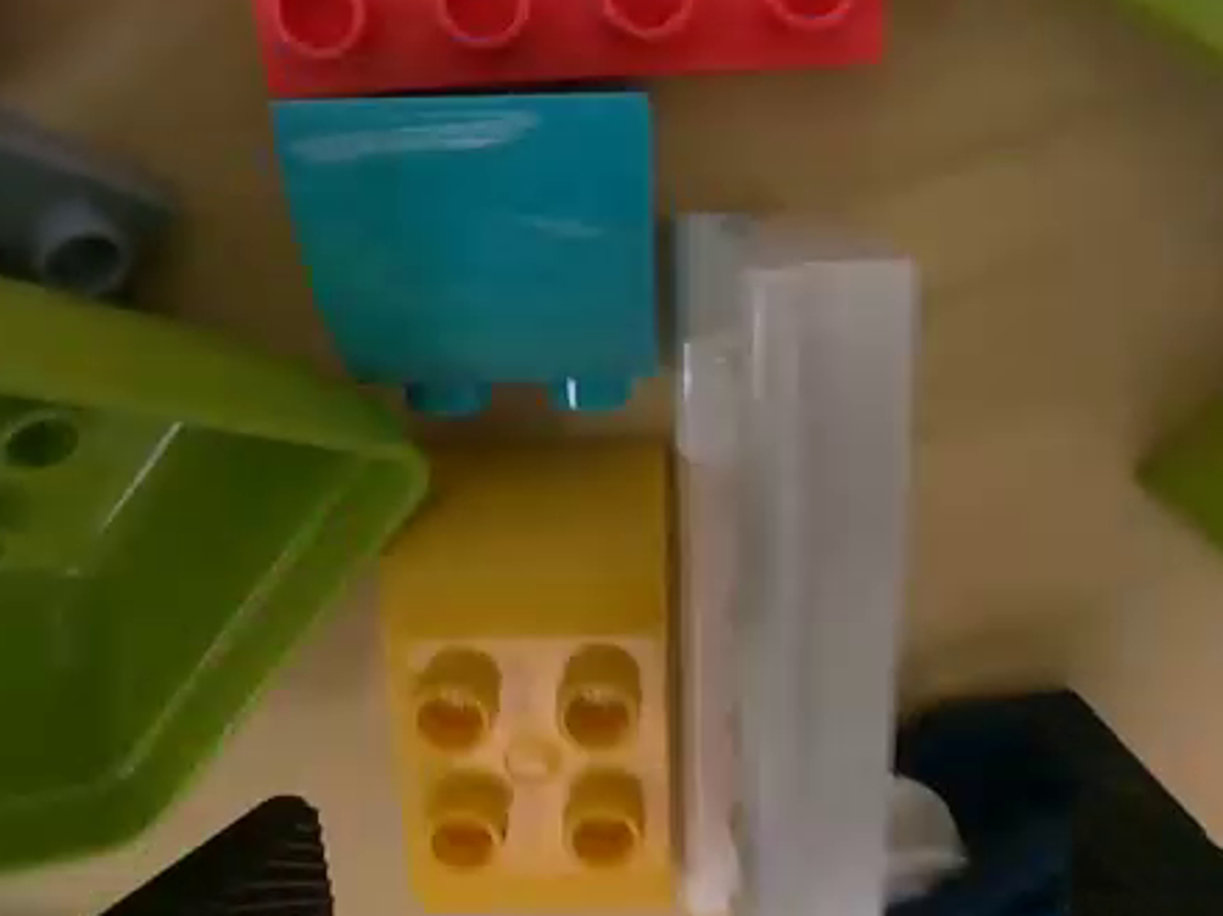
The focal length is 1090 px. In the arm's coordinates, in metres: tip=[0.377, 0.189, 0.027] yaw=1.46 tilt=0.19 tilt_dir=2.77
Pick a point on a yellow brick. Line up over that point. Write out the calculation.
Yellow brick: pixel (531, 682)
Spot straight below the gripper: (686, 699)
Error right in the picture ≈ -0.017 m
Error up in the picture ≈ 0.002 m
Picture right, in the arm's axes = (cos(yaw), sin(yaw)) = (cos(1.46), sin(1.46)) = (0.111, 0.994)
Picture up, in the arm's axes = (-sin(yaw), cos(yaw)) = (-0.994, 0.111)
Move = error right · picture right + error up · picture up = -0.017 · (0.111, 0.994) + 0.002 · (-0.994, 0.111) = (-0.004, -0.017) m
Target = tip + move = (0.377, 0.189) + (-0.004, -0.017) = (0.373, 0.172) m
Distance to move = √((-0.004)² + (-0.017)²) = 0.017 m
Lined up to begin with (within 0.02 m)? 0.017 < 0.02, so yes
